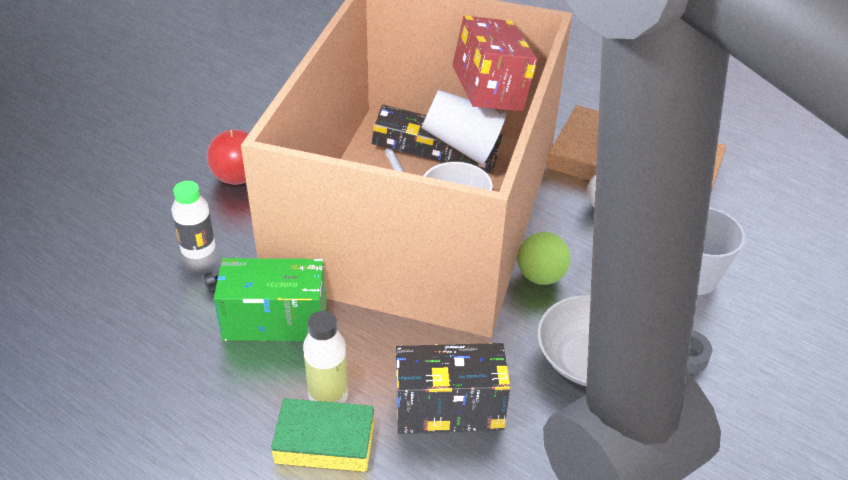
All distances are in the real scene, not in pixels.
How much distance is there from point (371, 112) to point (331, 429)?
60.5cm

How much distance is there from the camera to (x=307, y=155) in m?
1.000

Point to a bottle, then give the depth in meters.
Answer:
(325, 359), 0.963 meters

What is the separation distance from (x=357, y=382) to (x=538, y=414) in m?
0.208

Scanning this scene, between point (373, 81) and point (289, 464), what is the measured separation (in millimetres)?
639

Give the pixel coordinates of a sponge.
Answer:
[323,434]

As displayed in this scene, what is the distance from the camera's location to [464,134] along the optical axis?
4.027 feet

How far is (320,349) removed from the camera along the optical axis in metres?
0.958

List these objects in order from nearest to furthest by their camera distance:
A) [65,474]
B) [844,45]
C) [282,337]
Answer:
[844,45], [65,474], [282,337]

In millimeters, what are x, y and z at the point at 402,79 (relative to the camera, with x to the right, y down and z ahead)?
(-32, -240, 1373)

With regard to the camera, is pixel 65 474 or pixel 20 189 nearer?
pixel 65 474

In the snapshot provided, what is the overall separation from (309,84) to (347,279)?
250 millimetres

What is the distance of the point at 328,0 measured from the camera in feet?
5.504

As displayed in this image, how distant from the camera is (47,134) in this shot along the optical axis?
137.3 cm

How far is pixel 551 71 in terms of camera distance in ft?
3.706

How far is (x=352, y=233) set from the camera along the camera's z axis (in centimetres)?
105.4

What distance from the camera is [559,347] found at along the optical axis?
42.87 inches

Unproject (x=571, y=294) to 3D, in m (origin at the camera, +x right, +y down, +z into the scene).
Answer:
(0.186, 0.069, 1.160)

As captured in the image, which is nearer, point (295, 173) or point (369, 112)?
point (295, 173)
